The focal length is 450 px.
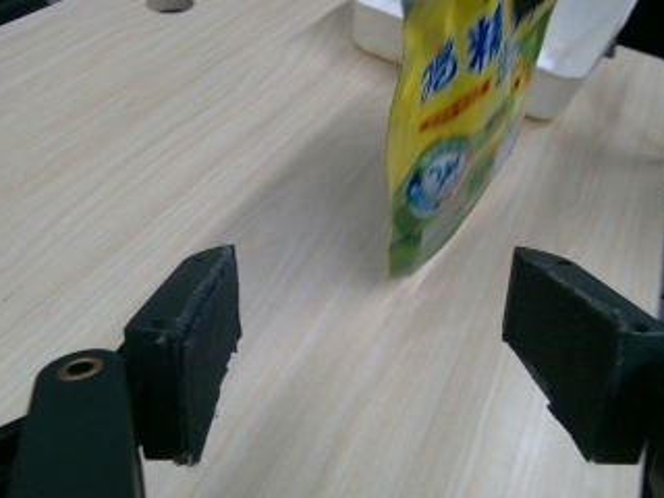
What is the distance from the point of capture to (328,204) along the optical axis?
12.74 inches

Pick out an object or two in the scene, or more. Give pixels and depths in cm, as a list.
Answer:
- pouch [455,125]: 19.8 cm

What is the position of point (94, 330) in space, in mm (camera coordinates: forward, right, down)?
(250, -132, 46)

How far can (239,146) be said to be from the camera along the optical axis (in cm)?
35.2

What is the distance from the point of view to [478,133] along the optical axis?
0.709ft

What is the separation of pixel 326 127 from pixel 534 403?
25.5 centimetres

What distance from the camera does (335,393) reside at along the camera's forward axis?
0.793ft

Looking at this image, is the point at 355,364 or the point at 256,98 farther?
the point at 256,98

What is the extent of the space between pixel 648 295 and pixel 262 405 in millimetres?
263

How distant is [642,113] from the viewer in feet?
1.429

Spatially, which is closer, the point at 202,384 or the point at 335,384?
the point at 202,384

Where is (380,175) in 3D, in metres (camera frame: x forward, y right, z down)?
(0.346, 0.038, -0.056)

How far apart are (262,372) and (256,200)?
0.416 ft

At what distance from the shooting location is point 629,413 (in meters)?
0.070

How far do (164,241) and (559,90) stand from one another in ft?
1.113

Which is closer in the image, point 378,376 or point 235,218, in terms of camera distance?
point 378,376

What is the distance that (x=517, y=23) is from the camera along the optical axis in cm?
19.3

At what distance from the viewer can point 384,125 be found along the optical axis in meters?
0.385
